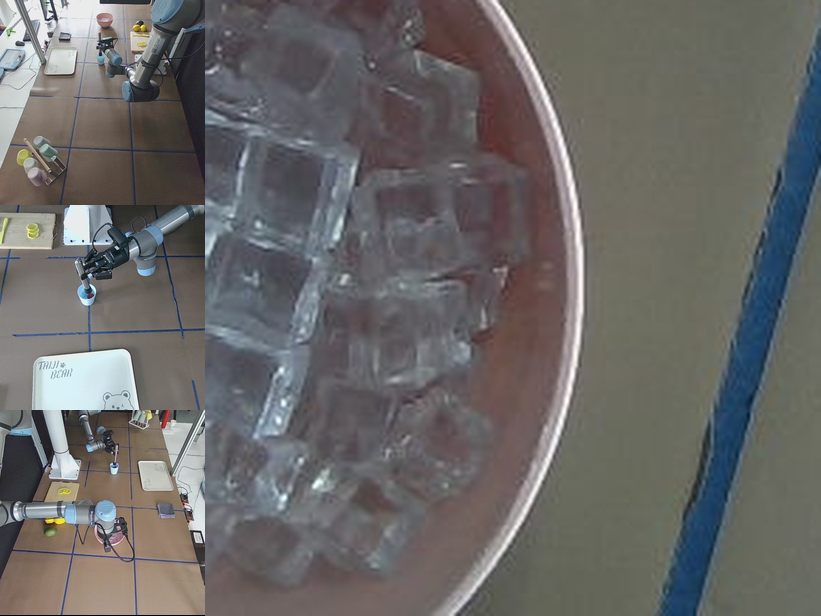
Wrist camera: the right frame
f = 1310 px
From this vantage point, how far off is the point at column 231, row 187, in centimetres? Answer: 31.2 centimeters.
Find the distance between the point at column 443, row 498 and the camera. I need it in centimetres. Answer: 32.1 centimeters.
How far does the camera sit from the point at column 396, row 300, in centimetres? Answer: 31.6 centimeters.
How far does the camera sit from the point at column 590, row 317, in centimetres? Answer: 35.9 centimeters.
I'd like the distance from the camera to the point at column 342, row 145. I need it in centimetres. Answer: 31.3 centimeters.
For this image, is the point at column 503, row 433 less than 19 centimeters away from the camera? (Y/N) Answer: N.
What's the distance from my viewpoint to the point at column 339, row 207, in centimetres? Answer: 31.1 centimeters.
